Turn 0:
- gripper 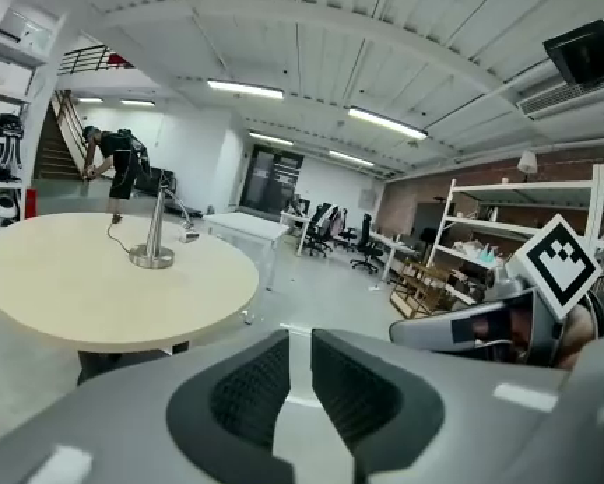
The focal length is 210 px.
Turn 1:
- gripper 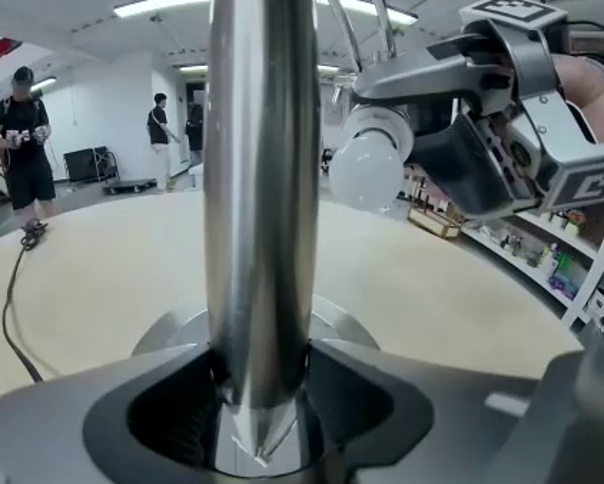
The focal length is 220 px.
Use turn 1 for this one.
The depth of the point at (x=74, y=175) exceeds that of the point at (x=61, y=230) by 7.8 ft.
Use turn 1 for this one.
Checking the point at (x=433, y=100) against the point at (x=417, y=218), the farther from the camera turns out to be the point at (x=417, y=218).
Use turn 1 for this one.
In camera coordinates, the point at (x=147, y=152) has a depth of 11.2 ft.
